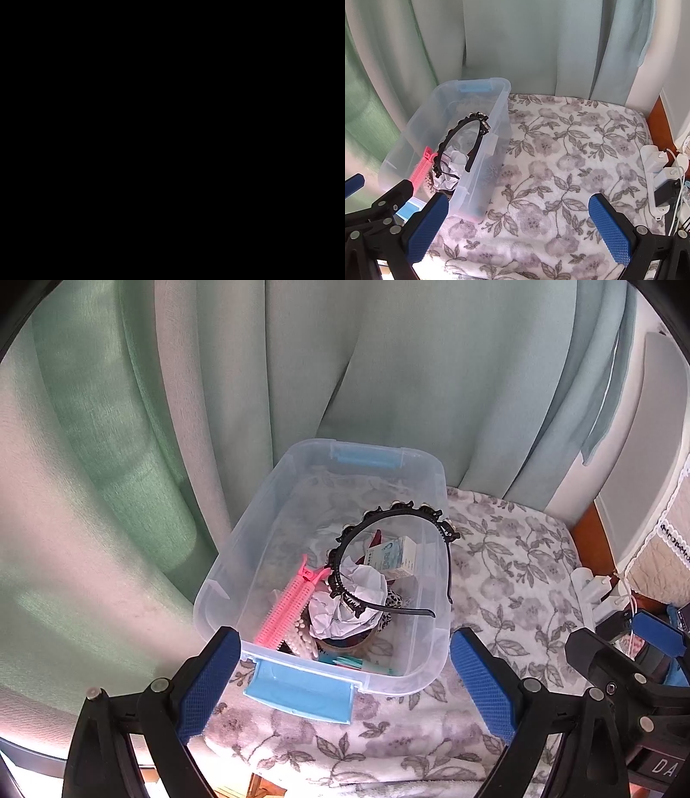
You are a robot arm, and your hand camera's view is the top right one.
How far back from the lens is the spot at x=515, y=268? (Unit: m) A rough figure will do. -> 0.26 m
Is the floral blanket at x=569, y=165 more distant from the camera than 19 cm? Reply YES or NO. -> YES
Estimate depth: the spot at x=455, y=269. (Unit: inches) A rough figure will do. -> 10 in
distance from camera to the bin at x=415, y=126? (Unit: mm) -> 331 mm
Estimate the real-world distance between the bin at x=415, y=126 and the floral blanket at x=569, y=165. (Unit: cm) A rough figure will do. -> 37 cm
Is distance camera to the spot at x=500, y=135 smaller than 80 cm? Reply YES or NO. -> YES
